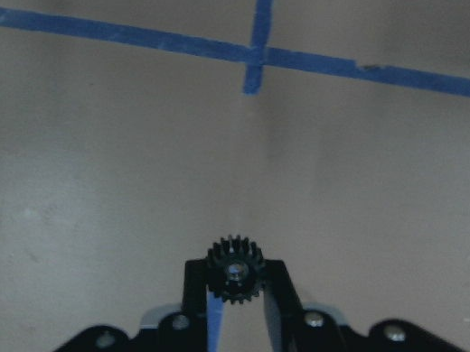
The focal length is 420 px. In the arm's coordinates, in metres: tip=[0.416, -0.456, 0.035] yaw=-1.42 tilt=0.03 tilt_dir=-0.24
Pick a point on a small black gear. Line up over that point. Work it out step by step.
Small black gear: pixel (236, 264)
Where the gripper would land: (234, 286)
Error right in the image ≈ 0.000 m
Error up in the image ≈ 0.012 m
Image right, in the arm's axes = (cos(yaw), sin(yaw)) = (cos(-1.42), sin(-1.42)) = (0.150, -0.989)
Image up, in the arm's axes = (-sin(yaw), cos(yaw)) = (0.989, 0.150)
Move = error right · image right + error up · image up = 0.000 · (0.150, -0.989) + 0.012 · (0.989, 0.150) = (0.012, 0.002) m
Target = tip + move = (0.416, -0.456) + (0.012, 0.002) = (0.428, -0.454) m
Distance to move = √(0.012² + 0.002²) = 0.012 m
Lined up before the move (within 0.02 m)? 0.012 < 0.02, so yes
